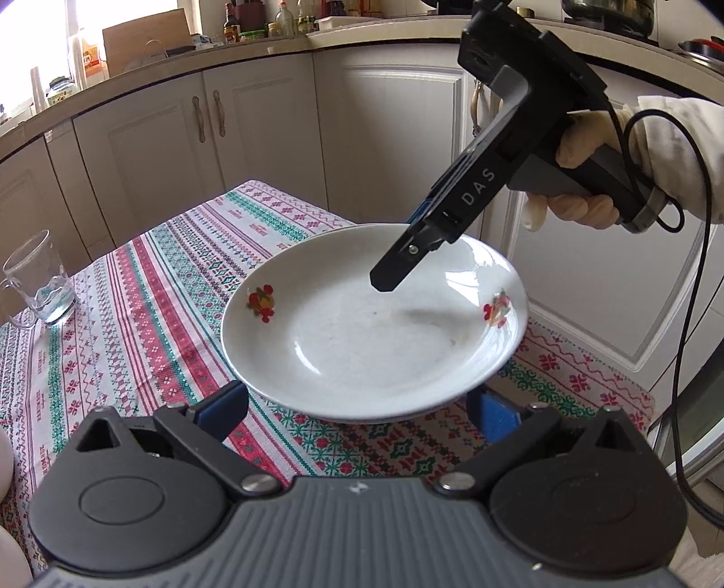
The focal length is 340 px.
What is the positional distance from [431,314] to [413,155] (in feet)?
2.422

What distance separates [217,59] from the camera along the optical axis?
670 mm

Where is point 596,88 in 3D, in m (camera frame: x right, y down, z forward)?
(0.117, -0.107, 0.109)

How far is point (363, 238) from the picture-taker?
0.256m

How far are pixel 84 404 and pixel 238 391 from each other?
20.9 cm

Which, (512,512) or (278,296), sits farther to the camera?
(278,296)

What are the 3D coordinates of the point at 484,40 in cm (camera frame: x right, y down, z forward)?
(6.7, -14.1, 12.9)

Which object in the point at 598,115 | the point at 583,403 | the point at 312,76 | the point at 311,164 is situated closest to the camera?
the point at 598,115

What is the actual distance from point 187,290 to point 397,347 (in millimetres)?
232

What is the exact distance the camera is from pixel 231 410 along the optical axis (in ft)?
0.388

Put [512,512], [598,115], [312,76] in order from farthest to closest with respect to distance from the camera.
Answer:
[312,76], [598,115], [512,512]

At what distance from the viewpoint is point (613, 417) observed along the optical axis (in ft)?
0.233

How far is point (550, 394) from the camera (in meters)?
0.194

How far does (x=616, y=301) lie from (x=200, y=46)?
1.586m

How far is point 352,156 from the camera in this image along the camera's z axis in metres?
1.010

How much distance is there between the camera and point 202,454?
0.068 metres

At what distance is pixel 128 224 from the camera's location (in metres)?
0.774

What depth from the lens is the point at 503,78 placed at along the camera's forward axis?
0.159 meters

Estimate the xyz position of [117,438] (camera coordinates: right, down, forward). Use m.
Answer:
(-0.062, 0.034, 0.065)

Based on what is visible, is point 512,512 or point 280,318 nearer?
point 512,512

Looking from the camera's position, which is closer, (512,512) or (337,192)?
(512,512)

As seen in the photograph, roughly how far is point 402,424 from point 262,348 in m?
0.095
